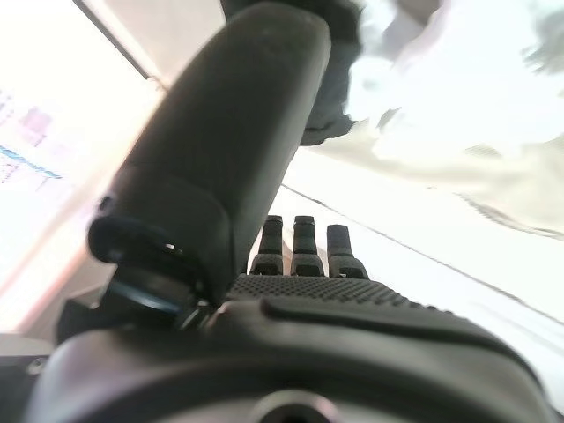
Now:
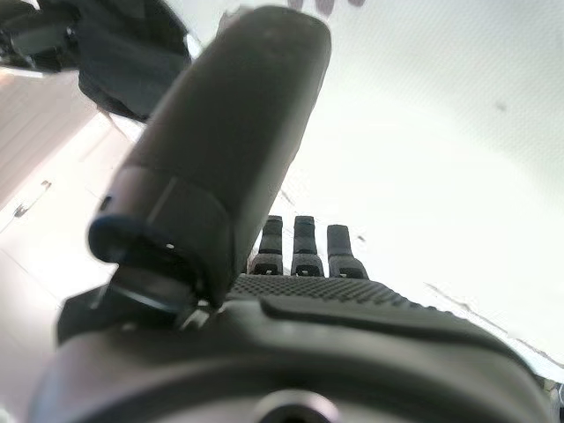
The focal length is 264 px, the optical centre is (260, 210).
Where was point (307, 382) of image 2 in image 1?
on the gripper
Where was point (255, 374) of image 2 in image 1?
on the gripper
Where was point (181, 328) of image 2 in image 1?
on the gripper
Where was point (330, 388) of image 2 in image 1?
on the gripper
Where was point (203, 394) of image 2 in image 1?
on the gripper
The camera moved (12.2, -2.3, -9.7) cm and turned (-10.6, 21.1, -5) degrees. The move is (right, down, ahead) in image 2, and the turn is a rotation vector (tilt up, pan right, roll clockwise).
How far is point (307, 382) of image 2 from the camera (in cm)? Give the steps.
In image 1: it moves with the camera, so can't triangulate
Depth ≈ 4.7 cm
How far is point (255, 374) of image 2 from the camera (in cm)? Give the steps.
In image 1: it moves with the camera, so can't triangulate
Depth ≈ 4.7 cm
